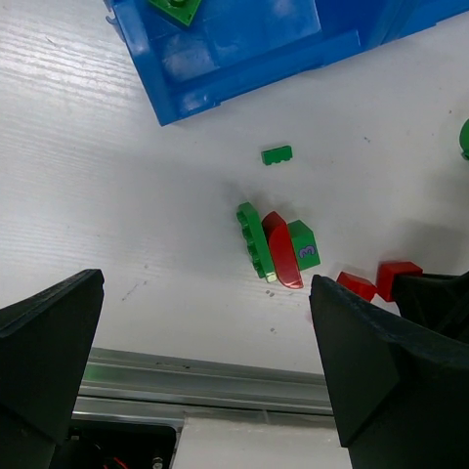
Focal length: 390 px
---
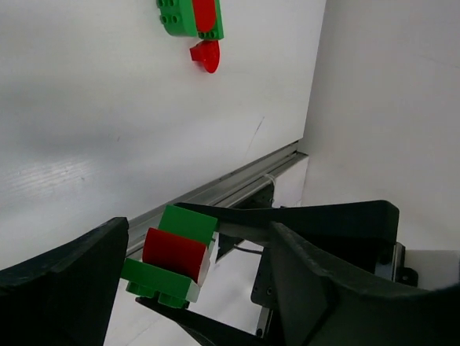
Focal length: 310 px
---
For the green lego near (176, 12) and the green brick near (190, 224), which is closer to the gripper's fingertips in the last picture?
green brick
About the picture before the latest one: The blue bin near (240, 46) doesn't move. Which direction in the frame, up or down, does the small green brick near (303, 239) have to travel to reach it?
up
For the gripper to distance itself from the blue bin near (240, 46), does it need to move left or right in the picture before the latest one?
left
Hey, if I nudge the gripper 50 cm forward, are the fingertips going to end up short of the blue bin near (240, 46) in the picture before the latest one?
no
